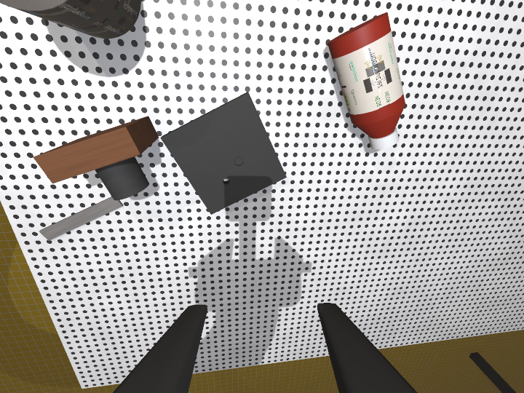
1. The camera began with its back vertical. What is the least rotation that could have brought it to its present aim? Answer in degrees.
64°
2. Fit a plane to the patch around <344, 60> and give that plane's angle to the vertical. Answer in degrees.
27°
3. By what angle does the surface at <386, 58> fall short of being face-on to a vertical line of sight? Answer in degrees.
13°
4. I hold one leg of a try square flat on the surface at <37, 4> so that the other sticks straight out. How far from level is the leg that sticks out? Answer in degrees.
45°
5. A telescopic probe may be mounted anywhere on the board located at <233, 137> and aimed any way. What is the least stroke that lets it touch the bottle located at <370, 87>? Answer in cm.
9 centimetres
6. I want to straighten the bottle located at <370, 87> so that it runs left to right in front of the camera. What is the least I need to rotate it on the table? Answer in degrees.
64°
